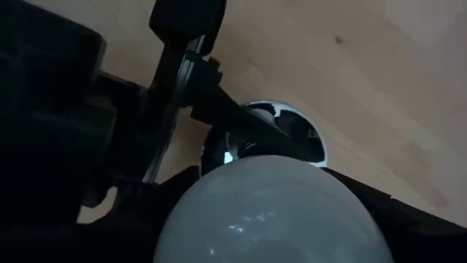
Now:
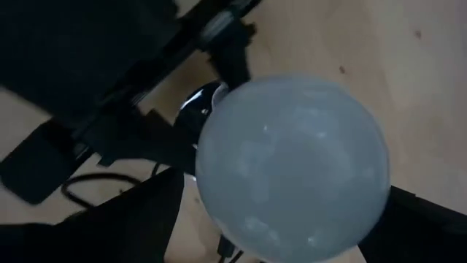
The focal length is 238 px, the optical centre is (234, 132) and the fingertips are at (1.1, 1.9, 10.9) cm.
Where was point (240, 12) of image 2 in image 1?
[197, 55]
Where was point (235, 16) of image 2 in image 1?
[194, 61]
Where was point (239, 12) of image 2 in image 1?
[197, 55]
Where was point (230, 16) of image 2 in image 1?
[190, 62]
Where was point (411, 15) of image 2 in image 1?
out of view
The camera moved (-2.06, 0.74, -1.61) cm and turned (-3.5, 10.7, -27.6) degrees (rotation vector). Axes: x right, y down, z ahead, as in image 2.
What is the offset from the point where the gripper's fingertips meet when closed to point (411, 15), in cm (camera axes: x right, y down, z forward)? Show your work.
In image 1: out of view, so can't triangulate
Depth ≈ 19.6 cm
Right of the camera ≈ 14.8 cm
Down from the camera ≈ -9.8 cm
Offset = (right, down, depth) − fingertips = (14.8, -9.8, 19.6) − (1.1, 1.9, 10.9) = (13.7, -11.7, 8.7) cm
Would the fingertips close on that exact spot? no
